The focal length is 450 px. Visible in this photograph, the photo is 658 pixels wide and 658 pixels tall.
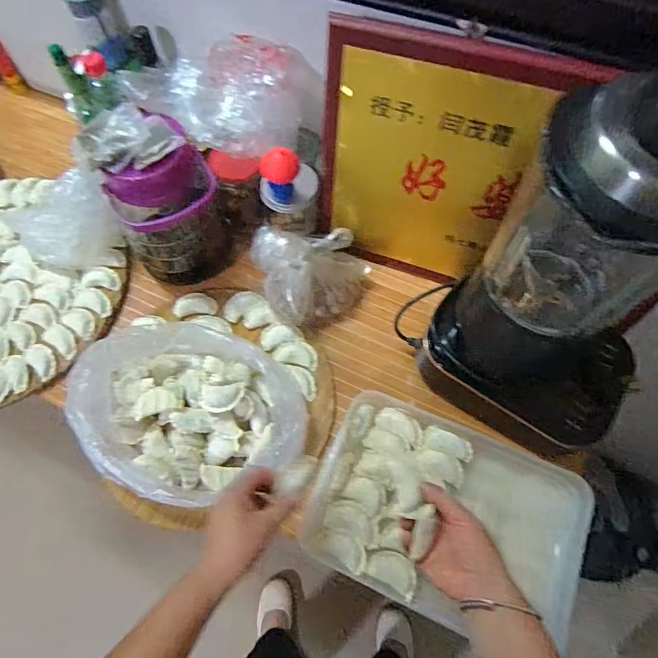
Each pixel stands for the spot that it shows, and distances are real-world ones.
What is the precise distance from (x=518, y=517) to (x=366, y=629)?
75.4cm

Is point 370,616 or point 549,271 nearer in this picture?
point 549,271

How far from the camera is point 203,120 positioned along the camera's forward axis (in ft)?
1.928

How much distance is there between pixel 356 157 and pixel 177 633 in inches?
25.05

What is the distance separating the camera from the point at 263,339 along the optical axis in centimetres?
69.1

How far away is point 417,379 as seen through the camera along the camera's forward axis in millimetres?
680

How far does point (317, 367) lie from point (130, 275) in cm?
36.9

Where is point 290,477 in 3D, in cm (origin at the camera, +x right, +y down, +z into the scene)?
(-4.2, 16.0, 47.8)

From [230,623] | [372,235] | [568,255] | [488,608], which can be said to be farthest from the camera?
[230,623]

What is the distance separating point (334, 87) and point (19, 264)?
59.7 centimetres

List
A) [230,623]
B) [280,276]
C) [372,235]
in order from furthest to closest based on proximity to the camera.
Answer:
[230,623] > [372,235] > [280,276]

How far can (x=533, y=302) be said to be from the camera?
51.0 centimetres

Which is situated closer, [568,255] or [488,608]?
[488,608]

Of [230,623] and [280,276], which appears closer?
[280,276]

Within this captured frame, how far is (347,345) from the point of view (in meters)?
0.704

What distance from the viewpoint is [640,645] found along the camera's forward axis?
1079 mm

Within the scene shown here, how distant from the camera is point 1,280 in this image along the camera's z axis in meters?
0.747

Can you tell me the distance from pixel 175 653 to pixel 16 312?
0.601 meters

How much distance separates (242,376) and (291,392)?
0.076 metres

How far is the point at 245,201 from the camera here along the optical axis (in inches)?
30.32

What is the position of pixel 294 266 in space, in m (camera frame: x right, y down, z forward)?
(-0.051, -0.088, 0.643)

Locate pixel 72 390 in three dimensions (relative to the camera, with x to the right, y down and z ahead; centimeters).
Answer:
(-33.3, 8.0, 56.5)

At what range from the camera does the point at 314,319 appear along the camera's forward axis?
0.708 meters
